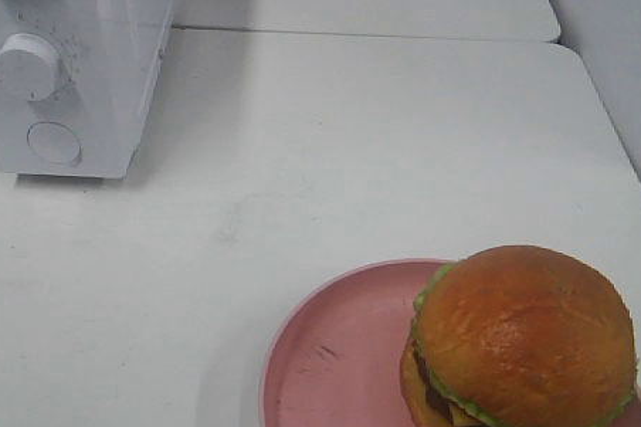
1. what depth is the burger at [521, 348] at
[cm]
31.9
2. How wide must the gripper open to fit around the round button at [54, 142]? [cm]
3.6
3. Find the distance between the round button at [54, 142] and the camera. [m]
0.497
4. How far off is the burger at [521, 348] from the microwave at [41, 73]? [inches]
12.7
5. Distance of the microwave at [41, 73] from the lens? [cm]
43.8
